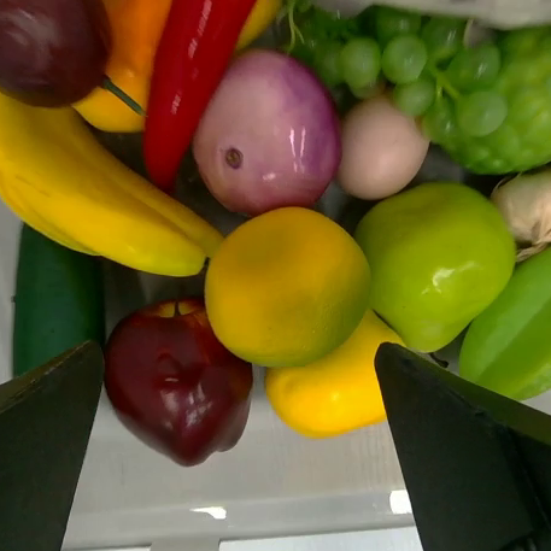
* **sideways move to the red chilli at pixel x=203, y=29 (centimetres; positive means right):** -2
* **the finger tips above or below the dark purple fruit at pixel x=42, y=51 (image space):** below
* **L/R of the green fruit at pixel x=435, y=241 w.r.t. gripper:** right
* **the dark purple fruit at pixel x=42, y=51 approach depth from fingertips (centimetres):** 10
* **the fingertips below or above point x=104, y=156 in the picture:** below
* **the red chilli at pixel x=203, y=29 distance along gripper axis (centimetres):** 12
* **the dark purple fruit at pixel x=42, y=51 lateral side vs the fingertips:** left
